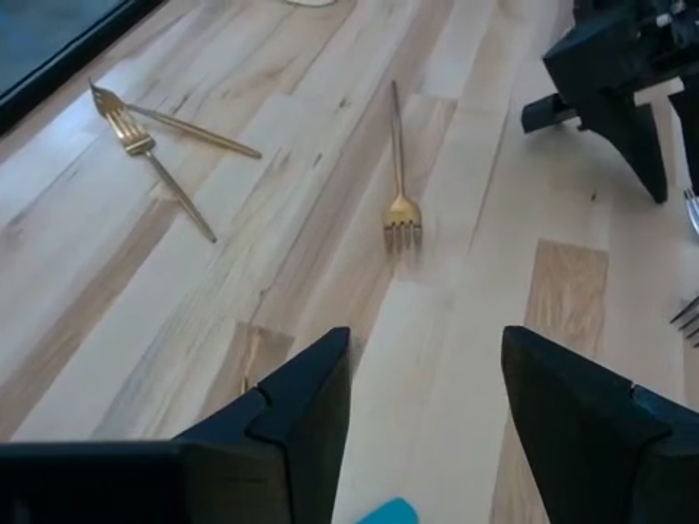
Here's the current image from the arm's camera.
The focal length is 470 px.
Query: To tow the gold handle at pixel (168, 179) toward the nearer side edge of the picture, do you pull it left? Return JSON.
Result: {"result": "yes"}
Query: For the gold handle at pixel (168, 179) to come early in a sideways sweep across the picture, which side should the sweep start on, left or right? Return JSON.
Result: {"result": "left"}
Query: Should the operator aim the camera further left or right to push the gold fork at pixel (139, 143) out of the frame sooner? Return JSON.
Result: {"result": "right"}
